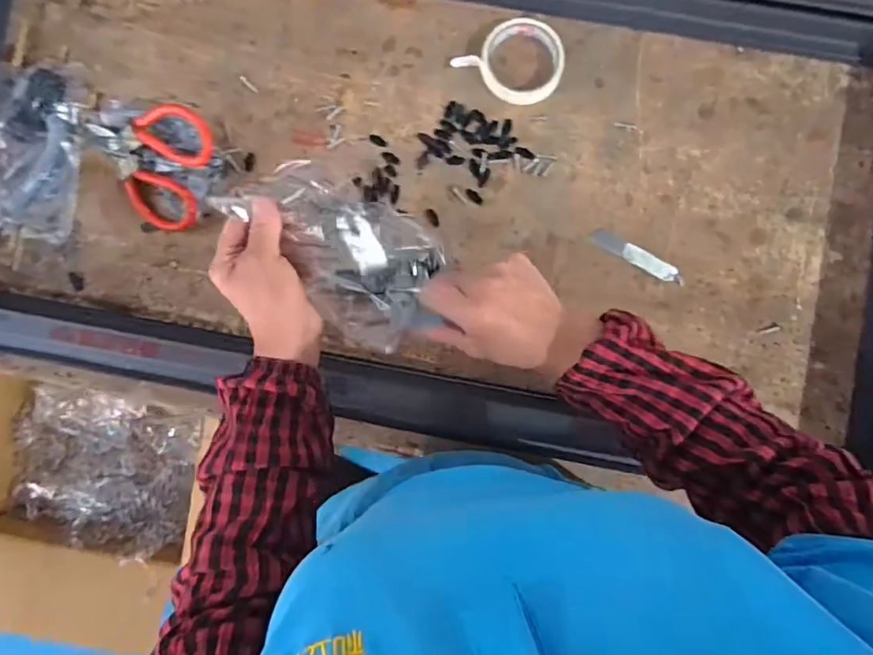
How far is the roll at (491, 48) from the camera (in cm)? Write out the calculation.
Edge pixels: (449, 62), (565, 52)
Actual span across the line of sight ≈ 13.3 cm
Span in pixels = √((565 − 449)² + (62 − 52)²) = 116 px
Focal length ≈ 540 px
Distance from the camera = focal length × actual span ÷ span in pixels = 540 × 13.3 ÷ 116 = 61.9 cm
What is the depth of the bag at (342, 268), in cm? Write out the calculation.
Edge pixels: (275, 170), (428, 328)
Actual span across the line of sight ≈ 18.1 cm
Span in pixels = √((428 − 275)² + (328 − 170)²) = 220 px
Distance from the camera = focal length × actual span ÷ span in pixels = 540 × 18.1 ÷ 220 = 44.4 cm
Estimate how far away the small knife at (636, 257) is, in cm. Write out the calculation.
Edge pixels: (593, 233), (682, 283)
Actual span across the line of sight ≈ 11.7 cm
Span in pixels = √((682 − 593)² + (283 − 233)²) = 102 px
Distance from the camera = focal length × actual span ÷ span in pixels = 540 × 11.7 ÷ 102 = 61.9 cm
